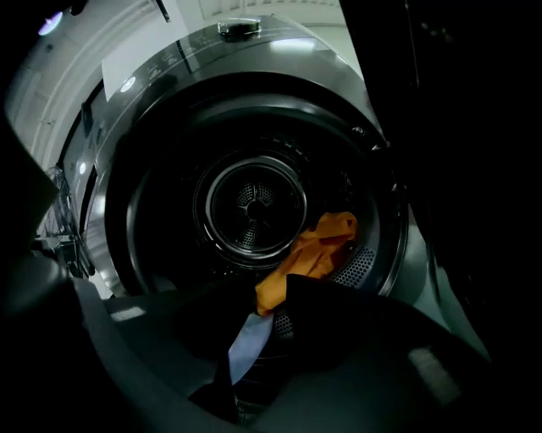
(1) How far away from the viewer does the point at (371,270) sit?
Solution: Approximately 17.5 centimeters.
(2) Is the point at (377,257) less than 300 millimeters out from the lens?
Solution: Yep
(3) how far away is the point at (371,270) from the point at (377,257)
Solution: I'd say 2.5 centimeters.
